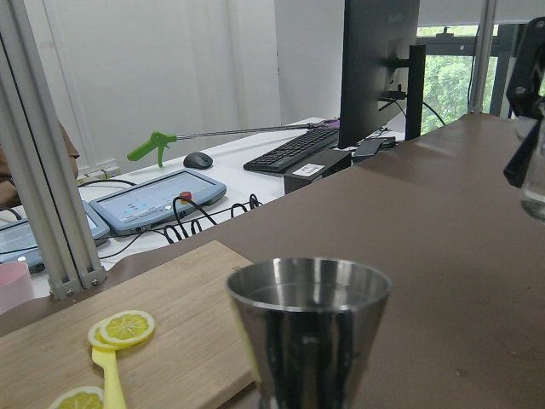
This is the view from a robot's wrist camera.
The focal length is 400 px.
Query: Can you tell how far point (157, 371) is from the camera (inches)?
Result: 15.3 inches
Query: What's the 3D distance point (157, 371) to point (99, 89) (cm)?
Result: 229.0 centimeters
